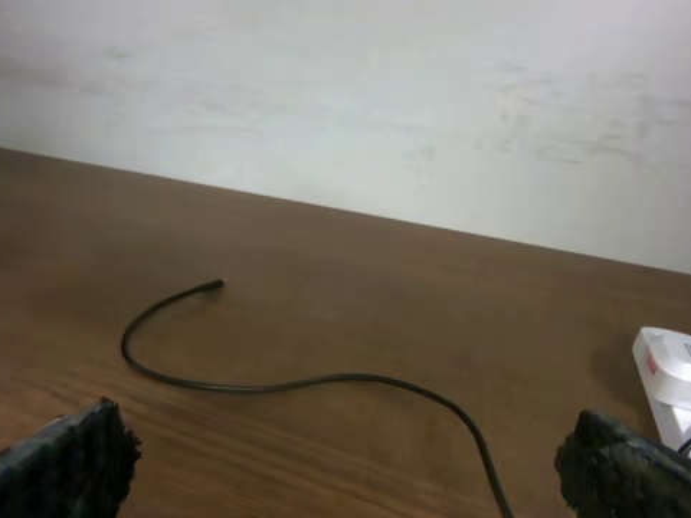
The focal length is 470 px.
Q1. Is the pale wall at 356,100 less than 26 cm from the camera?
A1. No.

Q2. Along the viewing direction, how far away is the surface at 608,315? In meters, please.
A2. 0.47 m.

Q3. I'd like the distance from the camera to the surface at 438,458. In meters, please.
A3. 0.30 m.

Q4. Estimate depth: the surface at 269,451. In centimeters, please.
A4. 30 cm.

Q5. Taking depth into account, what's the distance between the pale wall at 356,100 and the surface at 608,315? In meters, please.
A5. 0.38 m.

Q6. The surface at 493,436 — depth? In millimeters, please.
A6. 320 mm.

